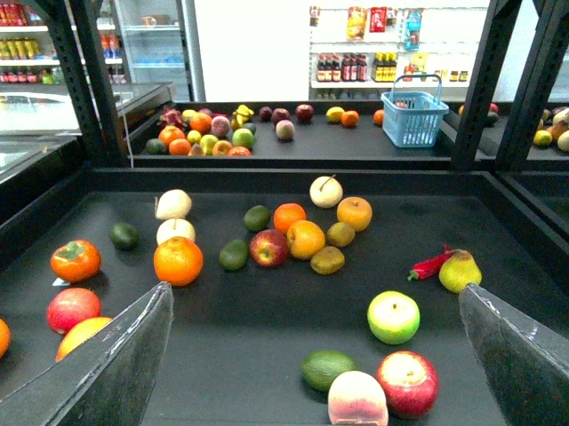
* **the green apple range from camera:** 562 millimeters
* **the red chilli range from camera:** 725 millimeters
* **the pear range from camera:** 658 millimeters
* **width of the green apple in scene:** 82 millimeters
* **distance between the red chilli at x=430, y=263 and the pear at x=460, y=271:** 73 millimeters
